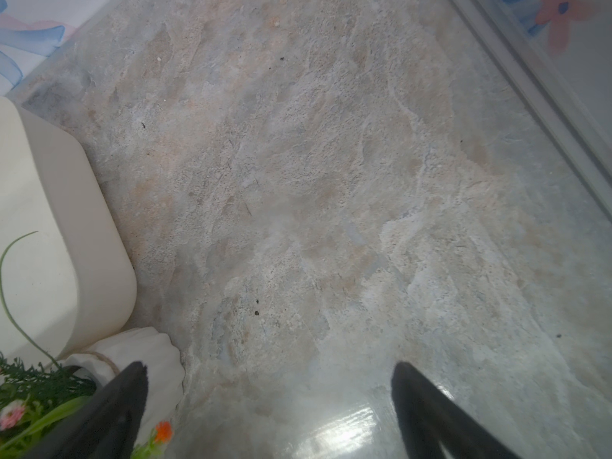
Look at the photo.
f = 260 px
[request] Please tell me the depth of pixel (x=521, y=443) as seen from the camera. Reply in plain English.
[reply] 8.7in.
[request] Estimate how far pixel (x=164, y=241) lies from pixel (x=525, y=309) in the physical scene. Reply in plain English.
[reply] roughly 13.4in
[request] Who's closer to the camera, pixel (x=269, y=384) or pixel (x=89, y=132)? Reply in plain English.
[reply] Pixel (x=269, y=384) is nearer the lens.
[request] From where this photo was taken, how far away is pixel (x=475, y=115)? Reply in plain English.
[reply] Roughly 9.8in.
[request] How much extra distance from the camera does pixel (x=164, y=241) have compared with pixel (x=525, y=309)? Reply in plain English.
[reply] My estimate is 1.7in.
